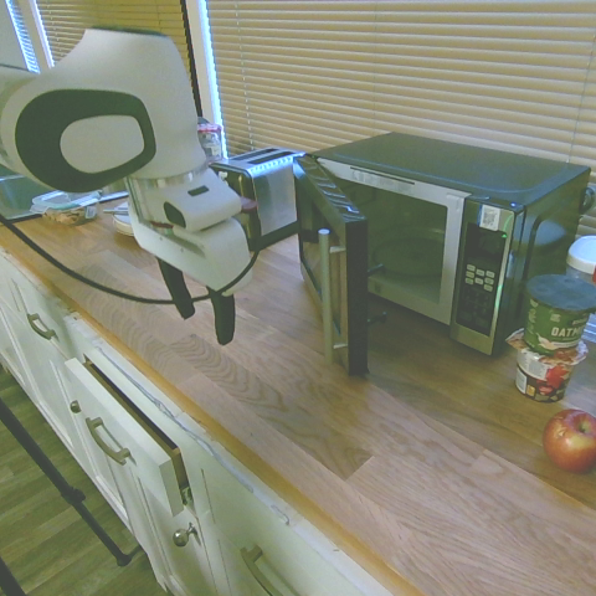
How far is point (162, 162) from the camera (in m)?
0.48
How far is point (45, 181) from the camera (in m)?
0.41
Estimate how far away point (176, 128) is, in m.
0.47
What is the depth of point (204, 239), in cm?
48.6
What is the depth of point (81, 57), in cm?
41.0
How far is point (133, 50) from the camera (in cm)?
42.4
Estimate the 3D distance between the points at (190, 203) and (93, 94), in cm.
12.1
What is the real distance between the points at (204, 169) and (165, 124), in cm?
6.3
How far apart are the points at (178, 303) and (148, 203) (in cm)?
18.0
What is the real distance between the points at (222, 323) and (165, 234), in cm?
12.2
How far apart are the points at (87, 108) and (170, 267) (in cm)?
24.9
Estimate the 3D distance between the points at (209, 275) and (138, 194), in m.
0.11
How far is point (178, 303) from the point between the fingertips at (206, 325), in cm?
4.8
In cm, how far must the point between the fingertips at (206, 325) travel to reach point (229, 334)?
5.0
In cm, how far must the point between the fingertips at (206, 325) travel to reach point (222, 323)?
6.3
